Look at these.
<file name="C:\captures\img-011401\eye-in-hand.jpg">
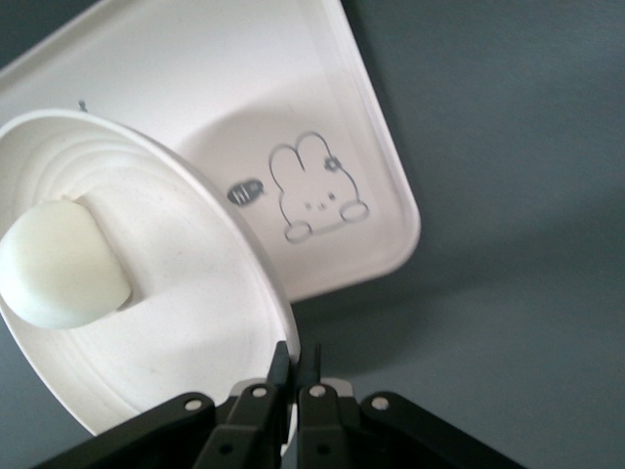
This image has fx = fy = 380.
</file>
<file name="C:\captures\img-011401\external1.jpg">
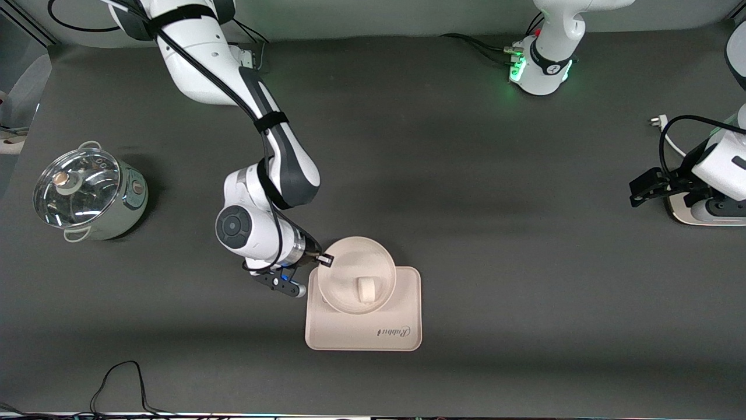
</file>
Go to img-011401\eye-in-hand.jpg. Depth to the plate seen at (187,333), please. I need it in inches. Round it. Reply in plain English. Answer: I'd say 8 in.
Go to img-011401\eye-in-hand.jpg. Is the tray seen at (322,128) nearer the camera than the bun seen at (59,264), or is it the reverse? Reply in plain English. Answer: The nearer one is the bun.
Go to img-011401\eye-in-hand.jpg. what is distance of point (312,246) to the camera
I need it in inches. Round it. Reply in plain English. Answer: 10 in from the camera.
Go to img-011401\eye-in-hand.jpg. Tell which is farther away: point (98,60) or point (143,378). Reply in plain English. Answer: Point (98,60) sits farther back.
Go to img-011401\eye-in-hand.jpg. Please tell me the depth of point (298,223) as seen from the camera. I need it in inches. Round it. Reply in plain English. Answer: 10 in or so.
